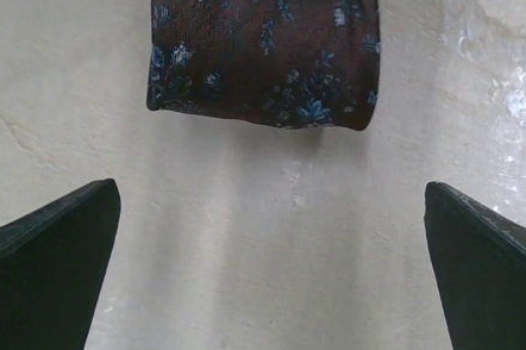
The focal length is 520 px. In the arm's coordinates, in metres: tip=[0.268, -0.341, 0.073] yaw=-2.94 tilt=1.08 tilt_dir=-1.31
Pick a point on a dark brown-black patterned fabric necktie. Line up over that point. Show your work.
Dark brown-black patterned fabric necktie: pixel (264, 22)
Going straight down, the gripper lands at: (290, 207)
Error right in the picture ~ 0.002 m
Error up in the picture ~ 0.041 m
Picture right, in the arm's axes = (cos(yaw), sin(yaw)) = (cos(-2.94), sin(-2.94)) = (-0.980, -0.200)
Picture up, in the arm's axes = (-sin(yaw), cos(yaw)) = (0.200, -0.980)
Move = error right * picture right + error up * picture up = 0.002 * (-0.980, -0.200) + 0.041 * (0.200, -0.980) = (0.006, -0.041) m
Goal = tip + move = (0.268, -0.341) + (0.006, -0.041) = (0.274, -0.382) m
Distance to move = sqrt(0.006**2 + (-0.041)**2) = 0.041 m
Lined up to begin with (within 0.02 m)? 0.041 >= 0.02, so no
